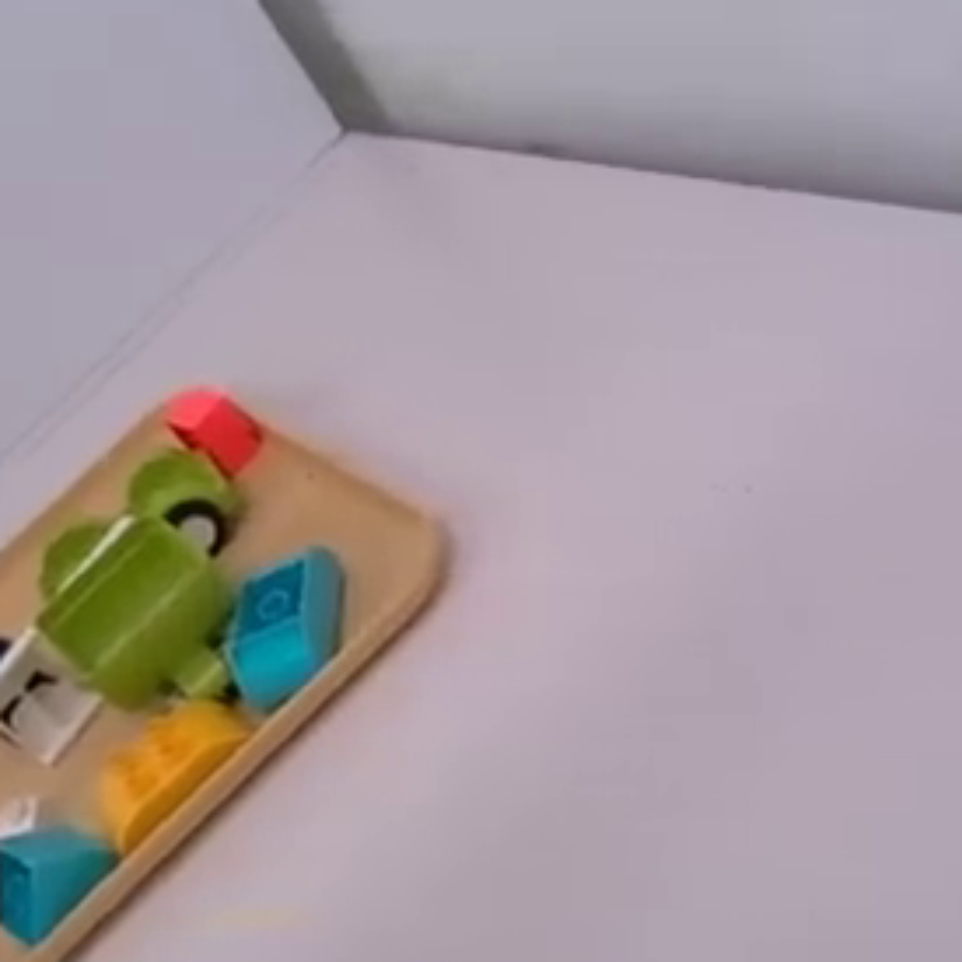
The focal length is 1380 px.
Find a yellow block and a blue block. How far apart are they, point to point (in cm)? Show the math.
Yellow block: pixel (152, 778), depth ≈ 46.9 cm
Blue block: pixel (50, 865), depth ≈ 45.8 cm
Offset across the image ≈ 4.3 cm
Depth offset = 46.9 − 45.8 = 1.1 cm
Straight-line distance = √(offset across the image² + depth offset²) = √(4.3² + 1.1²) = 4.4 cm
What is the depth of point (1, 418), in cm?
76.9
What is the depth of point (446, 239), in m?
0.66
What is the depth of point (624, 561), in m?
0.44
